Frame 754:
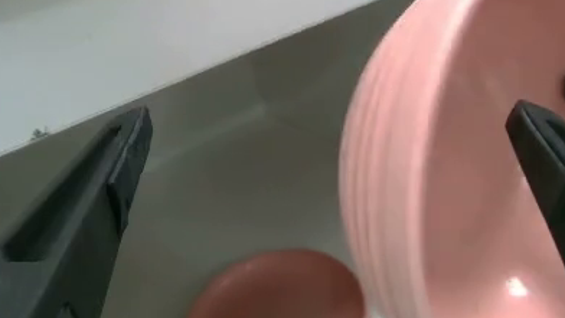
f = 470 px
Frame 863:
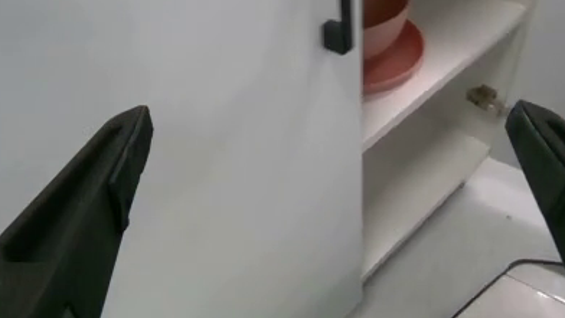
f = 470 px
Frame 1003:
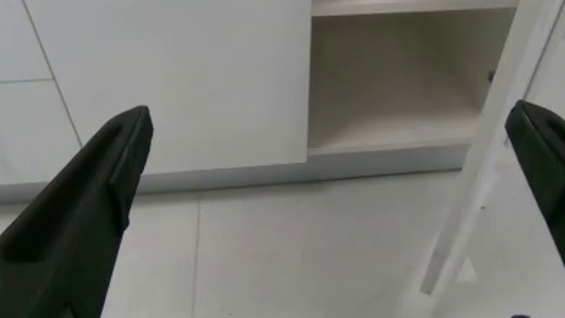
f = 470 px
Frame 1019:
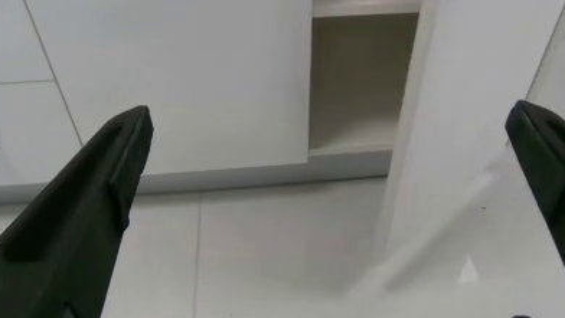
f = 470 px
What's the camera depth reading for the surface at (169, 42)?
68.6 cm.

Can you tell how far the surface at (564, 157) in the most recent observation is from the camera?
10.5 cm.

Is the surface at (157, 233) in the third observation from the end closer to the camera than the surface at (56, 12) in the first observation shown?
Nope.

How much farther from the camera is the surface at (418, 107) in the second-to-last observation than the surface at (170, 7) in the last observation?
31.3 cm.

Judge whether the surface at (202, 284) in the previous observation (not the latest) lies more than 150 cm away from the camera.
Nope.

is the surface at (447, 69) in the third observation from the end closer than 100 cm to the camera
Yep.

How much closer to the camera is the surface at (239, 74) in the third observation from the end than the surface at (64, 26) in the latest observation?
37.3 cm.

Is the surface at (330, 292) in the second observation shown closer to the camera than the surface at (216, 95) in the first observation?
Yep.

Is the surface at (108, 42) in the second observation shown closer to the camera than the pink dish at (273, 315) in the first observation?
Yep.

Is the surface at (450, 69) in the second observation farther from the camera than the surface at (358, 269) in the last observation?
Nope.

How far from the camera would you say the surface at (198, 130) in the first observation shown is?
72.9 cm.

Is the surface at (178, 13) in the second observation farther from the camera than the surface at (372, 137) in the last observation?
Nope.

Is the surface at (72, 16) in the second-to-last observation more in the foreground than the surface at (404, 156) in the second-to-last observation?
Yep.

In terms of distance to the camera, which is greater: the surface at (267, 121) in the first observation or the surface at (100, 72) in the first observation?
The surface at (267, 121) in the first observation.

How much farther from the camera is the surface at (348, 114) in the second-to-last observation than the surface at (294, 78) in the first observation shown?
27.2 cm.

